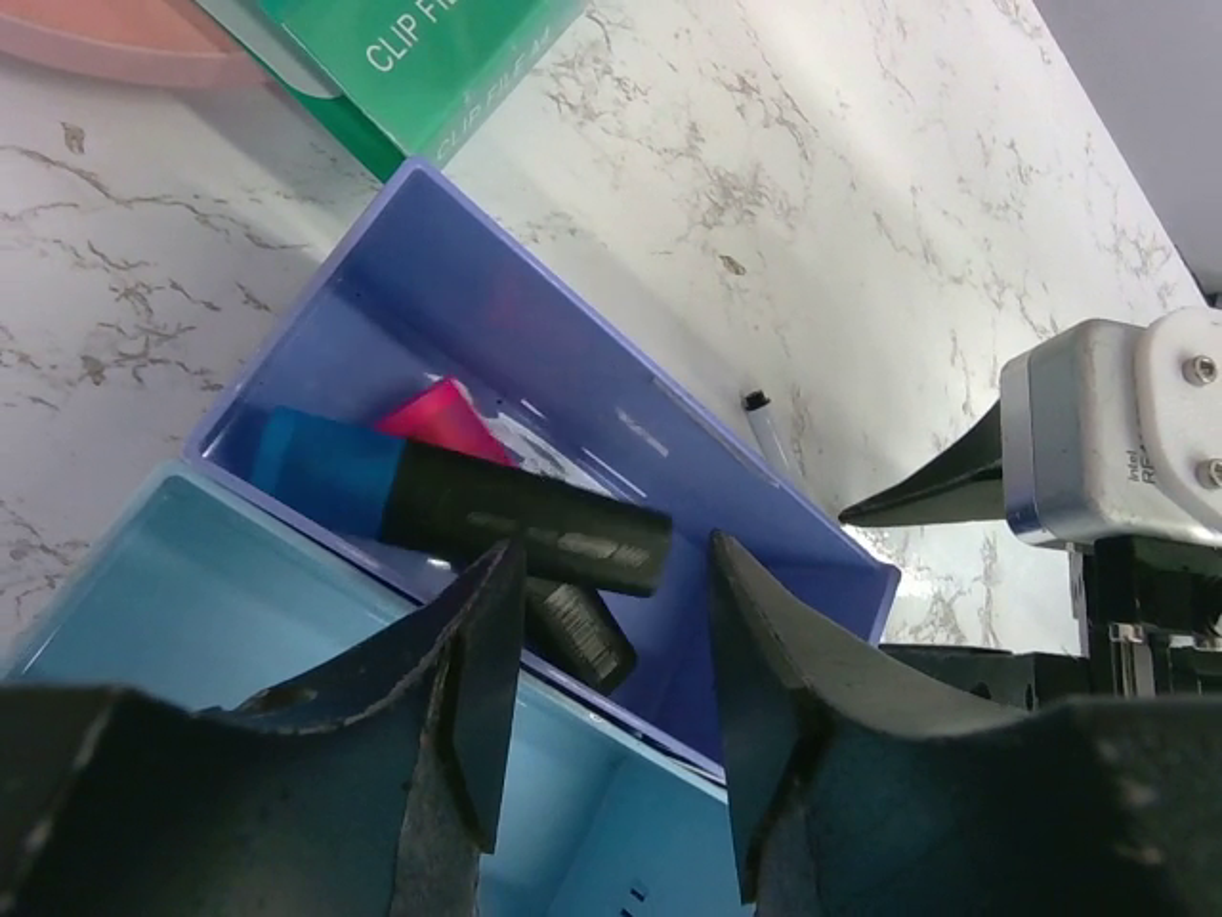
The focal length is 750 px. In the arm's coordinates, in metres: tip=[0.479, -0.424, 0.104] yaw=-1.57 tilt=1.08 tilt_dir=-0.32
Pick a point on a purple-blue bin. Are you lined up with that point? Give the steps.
Purple-blue bin: pixel (631, 411)
Where the gripper would land if lowered vertically: (473, 552)
Error right in the image ≈ 0.026 m
Error up in the image ≈ 0.036 m
Image right, in the arm's axes = (cos(yaw), sin(yaw)) = (cos(-1.57), sin(-1.57)) = (0.001, -1.000)
Image up, in the arm's axes = (-sin(yaw), cos(yaw)) = (1.000, 0.001)
Move = error right × image right + error up × image up = 0.026 × (0.001, -1.000) + 0.036 × (1.000, 0.001) = (0.036, -0.026) m
New position = tip + move = (0.479, -0.424) + (0.036, -0.026) = (0.515, -0.450) m
Distance to move = √(0.036² + (-0.026)²) = 0.044 m
Lined up (within 0.02 m)? 0.044 ≥ 0.02, so no
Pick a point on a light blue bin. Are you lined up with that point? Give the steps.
Light blue bin: pixel (172, 612)
Where the gripper would land if lowered vertically: (473, 552)
Error right in the image ≈ -0.077 m
Error up in the image ≈ -0.014 m
Image right, in the arm's axes = (cos(yaw), sin(yaw)) = (cos(-1.57), sin(-1.57)) = (0.001, -1.000)
Image up, in the arm's axes = (-sin(yaw), cos(yaw)) = (1.000, 0.001)
Move = error right × image right + error up × image up = -0.077 × (0.001, -1.000) + (-0.014) × (1.000, 0.001) = (-0.014, 0.077) m
New position = tip + move = (0.479, -0.424) + (-0.014, 0.077) = (0.465, -0.347) m
Distance to move = √((-0.014)² + 0.077²) = 0.078 m
Lined up (within 0.02 m)? 0.078 ≥ 0.02, so no
